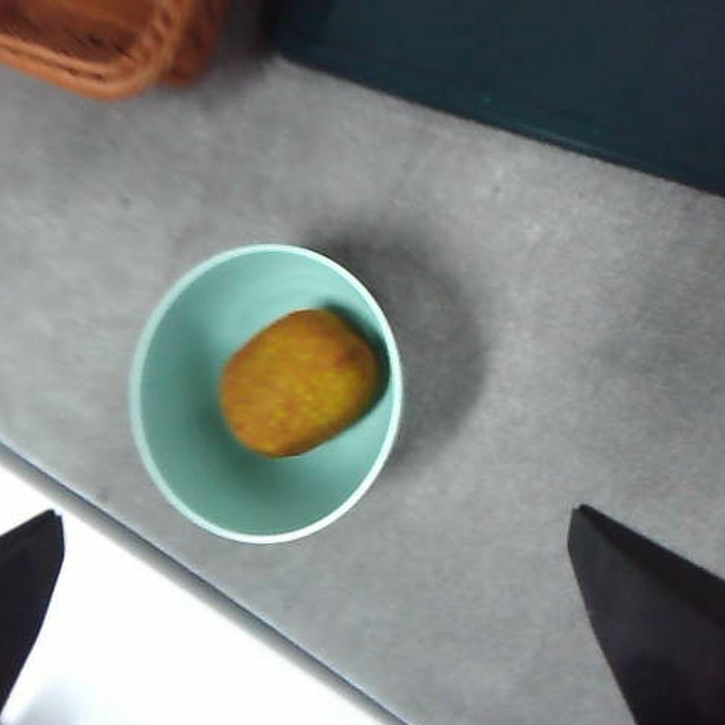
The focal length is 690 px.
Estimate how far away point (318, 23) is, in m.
0.334
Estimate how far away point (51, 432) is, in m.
0.380
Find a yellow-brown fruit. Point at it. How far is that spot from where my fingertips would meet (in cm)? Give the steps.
Where the fingertips would meet: at (321, 529), depth ≈ 12.3 cm
Yellow-brown fruit: at (299, 382), depth ≈ 27.9 cm
Ahead = object depth - fingertip depth = 27.9 - 12.3 = 15.6 cm
Right of the fingertips ≈ -0.8 cm
Down from the fingertips ≈ -2.2 cm
Distance = sqrt(ahead^2 + right^2 + down^2) = sqrt(15.6^2 + (-0.8)^2 + (-2.2)^2) = 15.8 cm
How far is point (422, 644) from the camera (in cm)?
29.8
